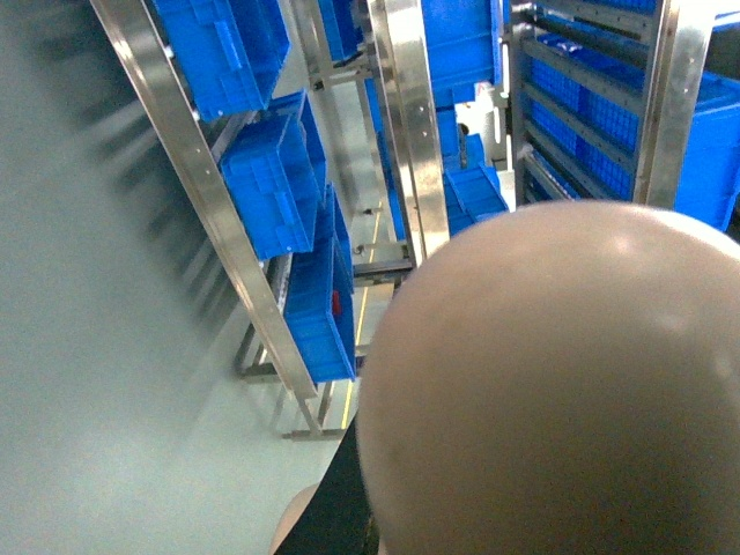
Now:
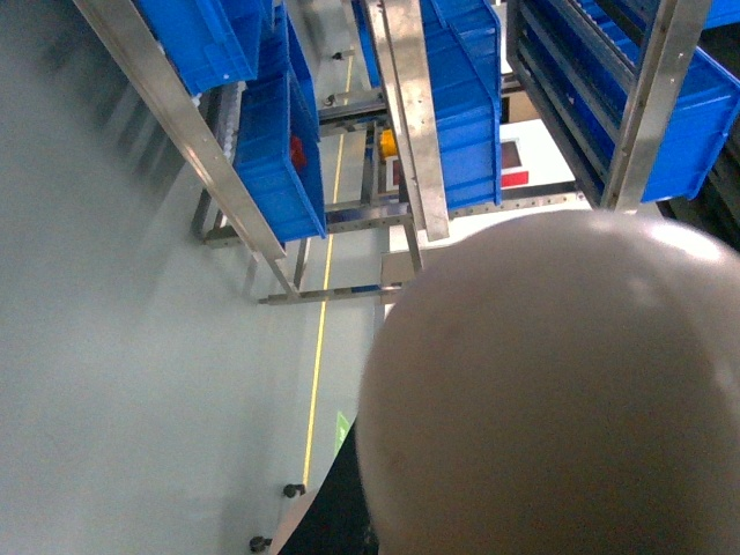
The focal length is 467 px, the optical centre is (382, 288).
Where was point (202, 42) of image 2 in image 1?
[275, 224]
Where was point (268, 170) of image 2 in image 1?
[312, 321]
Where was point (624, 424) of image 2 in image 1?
on the gripper
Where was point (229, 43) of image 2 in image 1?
[295, 226]
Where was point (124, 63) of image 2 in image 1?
[214, 238]
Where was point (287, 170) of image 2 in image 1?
[328, 322]
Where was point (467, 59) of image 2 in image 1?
hidden
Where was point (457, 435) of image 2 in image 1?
on the gripper
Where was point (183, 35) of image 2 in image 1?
[261, 219]
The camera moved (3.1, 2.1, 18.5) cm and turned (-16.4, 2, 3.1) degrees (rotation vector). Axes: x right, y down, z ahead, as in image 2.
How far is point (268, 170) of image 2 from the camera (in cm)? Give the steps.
In image 1: (312, 321)
Lens distortion: small
With the camera's turn undone = (312, 321) rotated by (16.4, -2, -3.1) degrees = (292, 190)
Disparity in x = 292 − 268 = 24 px
Pixels from centre = 292 − 382 = -90 px
Depth = (focal length × move right − pixels from centre × move ahead) ÷ disparity = (467 × 3.1 − (-90) × 18.5) ÷ 24 = (1447.7 − (-1665)) ÷ 24 = 3112.7 ÷ 24 = 129.7 cm
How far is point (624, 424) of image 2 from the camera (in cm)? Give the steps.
In image 1: it moves with the camera, so can't triangulate
Estimated depth ≈ 6.4 cm
